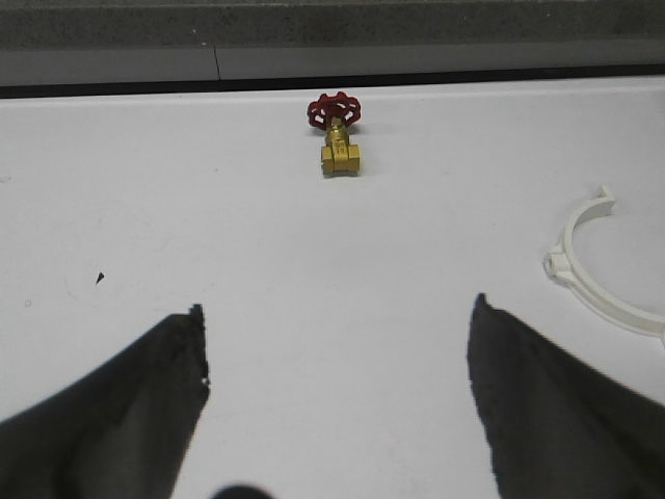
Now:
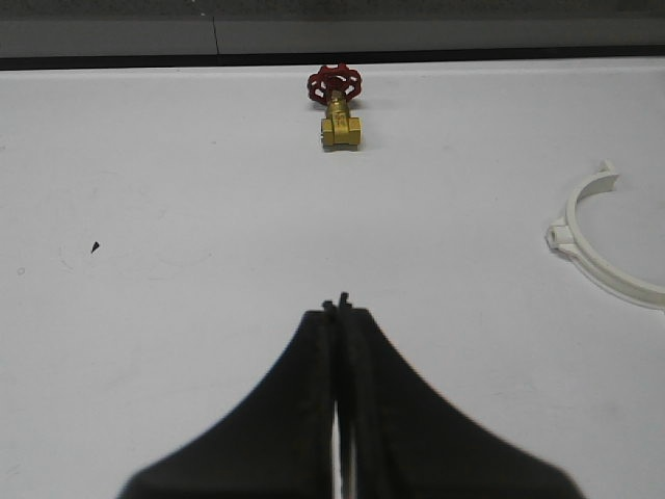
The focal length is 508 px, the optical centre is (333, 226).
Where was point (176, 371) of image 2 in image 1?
hidden
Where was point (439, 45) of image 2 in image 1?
[437, 68]
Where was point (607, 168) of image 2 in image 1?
[604, 194]
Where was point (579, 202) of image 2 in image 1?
[576, 228]
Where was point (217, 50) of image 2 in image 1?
[219, 76]
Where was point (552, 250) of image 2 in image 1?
[550, 277]
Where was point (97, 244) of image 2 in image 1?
[101, 275]
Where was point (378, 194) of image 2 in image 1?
[378, 221]
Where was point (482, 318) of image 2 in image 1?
hidden
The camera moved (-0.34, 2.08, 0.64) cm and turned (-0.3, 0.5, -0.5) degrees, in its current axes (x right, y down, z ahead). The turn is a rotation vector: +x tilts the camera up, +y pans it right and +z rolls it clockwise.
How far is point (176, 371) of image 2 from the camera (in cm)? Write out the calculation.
In image 1: hidden, so can't triangulate
Estimated depth ≈ 32.8 cm
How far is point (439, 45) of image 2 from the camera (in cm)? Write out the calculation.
In image 1: (437, 68)
Lens distortion: small
With the camera's turn undone = (437, 68) rotated by (0.3, -0.5, 0.5) degrees = (434, 66)
Disparity in y = 66 - 45 = 21 px
Pixels from centre = 66 - 226 = -160 px
Depth = (focal length · move down - pixels from centre · move ahead) / disparity = (508 · 2.08 - (-160) · 0.64) / 21 = (1056.64 - (-102.4)) / 21 = 1159.04 / 21 = 55.2 cm
